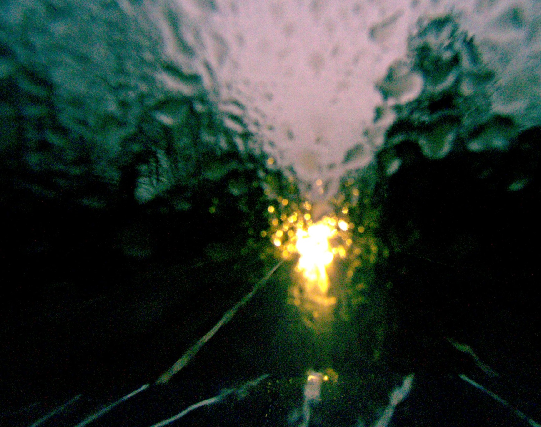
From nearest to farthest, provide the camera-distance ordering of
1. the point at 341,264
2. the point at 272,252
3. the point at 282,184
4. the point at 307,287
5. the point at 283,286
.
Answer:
the point at 307,287, the point at 283,286, the point at 341,264, the point at 272,252, the point at 282,184

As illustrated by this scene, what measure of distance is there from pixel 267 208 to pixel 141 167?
36127mm

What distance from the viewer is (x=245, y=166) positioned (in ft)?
120

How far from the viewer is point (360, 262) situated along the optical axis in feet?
38.7

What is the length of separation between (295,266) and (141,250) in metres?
8.62

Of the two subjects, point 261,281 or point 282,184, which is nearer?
point 261,281

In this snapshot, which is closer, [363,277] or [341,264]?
[363,277]

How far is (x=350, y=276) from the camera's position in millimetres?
8654

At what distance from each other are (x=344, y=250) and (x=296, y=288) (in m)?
10.6

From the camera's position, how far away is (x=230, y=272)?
37.3 feet

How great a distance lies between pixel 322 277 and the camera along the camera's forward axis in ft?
29.4

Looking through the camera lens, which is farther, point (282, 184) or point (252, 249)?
point (282, 184)

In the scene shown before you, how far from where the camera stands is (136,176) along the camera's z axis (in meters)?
15.8

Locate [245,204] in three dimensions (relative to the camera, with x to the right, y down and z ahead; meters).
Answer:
(-3.24, -1.13, 39.26)

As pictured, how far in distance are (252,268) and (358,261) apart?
4681 mm

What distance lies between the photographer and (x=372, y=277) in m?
8.45

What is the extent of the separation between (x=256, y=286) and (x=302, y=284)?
135cm

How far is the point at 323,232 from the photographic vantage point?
34324mm

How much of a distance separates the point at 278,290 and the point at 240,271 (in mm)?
4264

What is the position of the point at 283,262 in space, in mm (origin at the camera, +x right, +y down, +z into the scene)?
(617, 2309, 13267)

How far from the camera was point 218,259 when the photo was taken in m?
16.2

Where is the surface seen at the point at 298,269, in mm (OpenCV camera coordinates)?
(1111, 2207, 11138)

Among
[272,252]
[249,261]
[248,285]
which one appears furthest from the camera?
[272,252]
